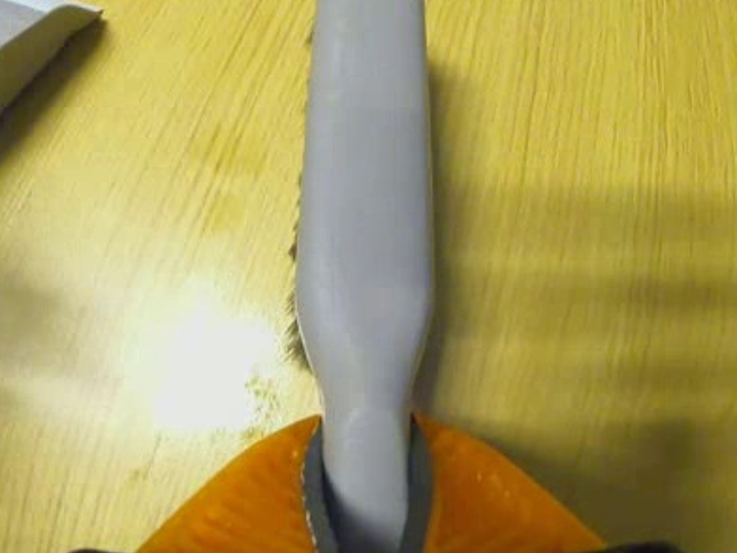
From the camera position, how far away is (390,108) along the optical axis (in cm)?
12.4

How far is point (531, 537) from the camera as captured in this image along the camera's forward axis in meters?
0.090

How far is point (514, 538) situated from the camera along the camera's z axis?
3.54 inches

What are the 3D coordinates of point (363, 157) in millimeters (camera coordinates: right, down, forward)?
(-1, -28, 121)

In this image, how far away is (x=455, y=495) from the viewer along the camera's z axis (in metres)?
0.103

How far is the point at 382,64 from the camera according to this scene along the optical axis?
12.6 centimetres

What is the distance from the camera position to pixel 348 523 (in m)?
0.105

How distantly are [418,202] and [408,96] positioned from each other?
28mm

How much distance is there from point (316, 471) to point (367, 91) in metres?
0.089

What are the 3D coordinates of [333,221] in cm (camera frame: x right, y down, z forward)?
(-0.7, -1.2, 11.8)

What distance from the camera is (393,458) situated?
11.0 centimetres

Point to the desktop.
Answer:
(666,132)

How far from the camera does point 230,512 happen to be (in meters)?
0.096

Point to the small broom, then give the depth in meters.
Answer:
(365, 189), 0.120 meters
